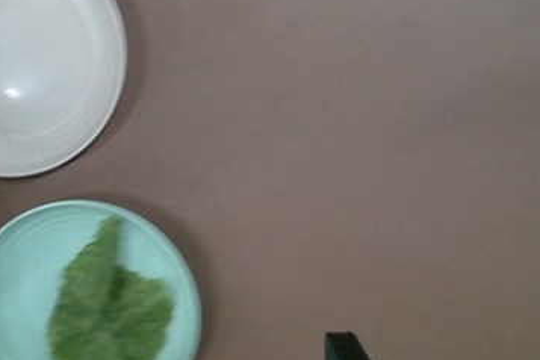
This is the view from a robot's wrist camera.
- For alignment with the pale plate seen at [9, 32], what lateral step should the arm take? Measure in inches. Round it.
- 5 inches to the left
- Compared with the jaws, is the leaf seen at [114, 312] on the left or the right?
- Left
- Would a 30 inches advance of the TCP along its approach vector fall short of the pale plate seen at [9, 32]?
- No
- After a 5 inches push forward along its pointing axis, is the end effector still shy of the leaf seen at [114, 312]?
- Yes
